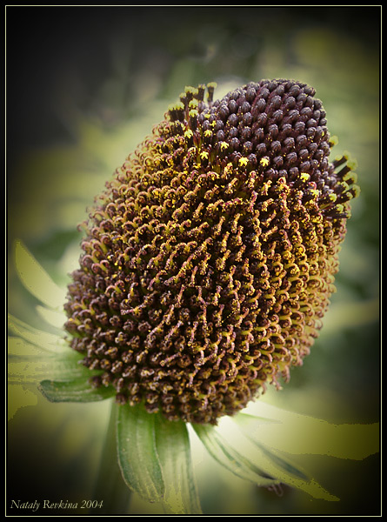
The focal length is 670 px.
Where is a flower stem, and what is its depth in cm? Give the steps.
Pixel: (110, 478)
Opposite edges: (110, 514), (111, 404)
Apparent span = √((111 - 110)² + (514 - 404)²) = 110 px
Physical span ≈ 1.3 cm
Distance = focal length × physical span / apparent span = 670 × 1.3 / 110 = 7.9 cm
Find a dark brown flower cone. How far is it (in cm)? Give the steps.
Pixel: (214, 252)
Opposite edges: (138, 401), (297, 83)
Apparent span = √((297 - 138)² + (401 - 83)²) = 356 px
Physical span ≈ 4.0 cm
Distance = focal length × physical span / apparent span = 670 × 4.0 / 356 = 7.5 cm
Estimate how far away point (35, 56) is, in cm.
8.9
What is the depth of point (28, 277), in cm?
9.1
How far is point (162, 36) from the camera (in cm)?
9.4
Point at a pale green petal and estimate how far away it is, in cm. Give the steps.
Pixel: (310, 434)
Opposite edges: (236, 418), (378, 446)
Apparent span = √((378 - 236)² + (446 - 418)²) = 145 px
Physical span ≈ 1.9 cm
Distance = focal length × physical span / apparent span = 670 × 1.9 / 145 = 8.8 cm
